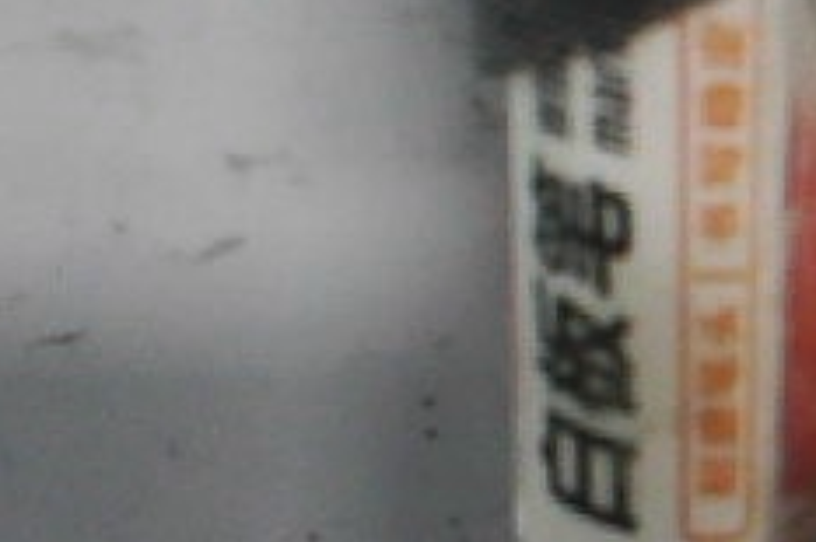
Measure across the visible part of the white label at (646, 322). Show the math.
Physical size ≈ 1.6 cm
Endpoints: (516, 324), (782, 320)
Size in pixels = √((782 - 516)² + (324 - 320)²) = 266 px
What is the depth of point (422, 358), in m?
0.128
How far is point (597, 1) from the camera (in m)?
0.091
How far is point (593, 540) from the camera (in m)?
0.103
